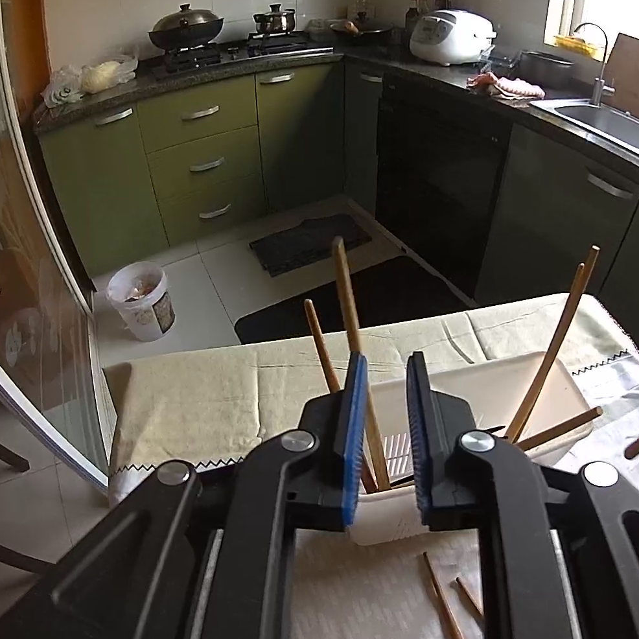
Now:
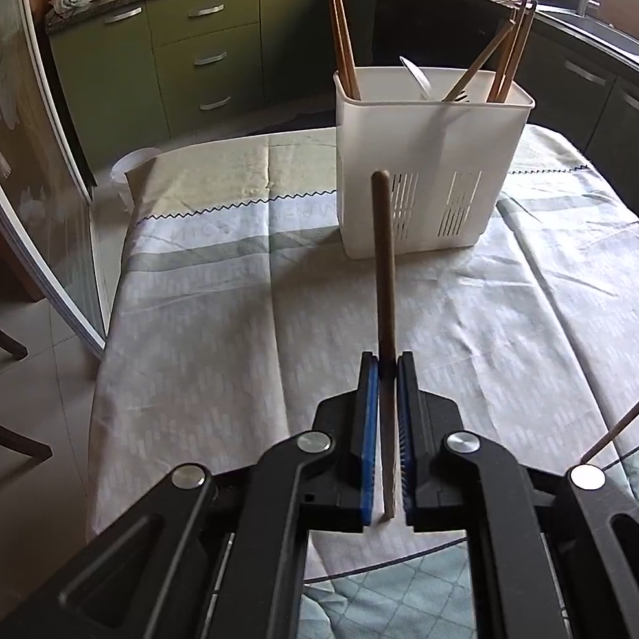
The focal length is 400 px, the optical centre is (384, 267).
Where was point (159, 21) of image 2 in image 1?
[150, 124]
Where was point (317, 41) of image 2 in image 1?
[319, 142]
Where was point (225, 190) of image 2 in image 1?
[210, 437]
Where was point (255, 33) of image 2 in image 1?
[253, 136]
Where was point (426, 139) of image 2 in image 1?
hidden
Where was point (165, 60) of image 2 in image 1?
[160, 166]
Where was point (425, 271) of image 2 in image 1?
[444, 554]
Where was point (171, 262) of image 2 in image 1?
hidden
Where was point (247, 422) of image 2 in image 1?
out of view
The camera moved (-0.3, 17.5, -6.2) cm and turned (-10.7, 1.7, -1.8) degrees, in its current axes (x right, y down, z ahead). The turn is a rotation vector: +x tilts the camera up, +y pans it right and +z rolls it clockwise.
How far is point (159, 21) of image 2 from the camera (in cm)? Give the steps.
Match in image 1: (150, 124)
Lens distortion: too large to triangulate
Estimated depth ≈ 112.3 cm
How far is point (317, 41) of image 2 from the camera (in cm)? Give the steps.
Match in image 1: (319, 142)
Lens distortion: too large to triangulate
Estimated depth ≈ 161.6 cm
